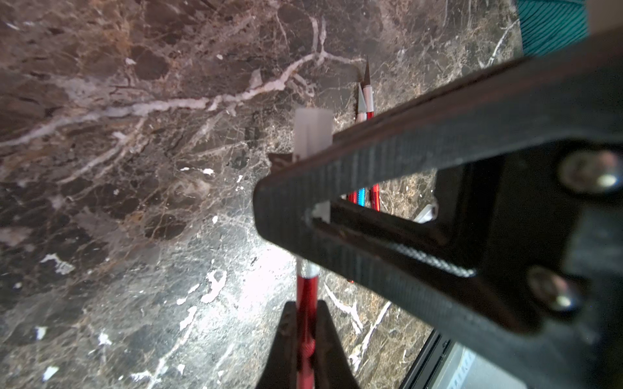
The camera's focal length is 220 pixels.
The z-distance from the camera to the red knife at (306,286) is 3.2 in.
The distance from the camera to the point at (108,366) comes out to 4.7 in.
Between the point at (242,279) and the point at (76,265), the lens is nearest to the point at (76,265).
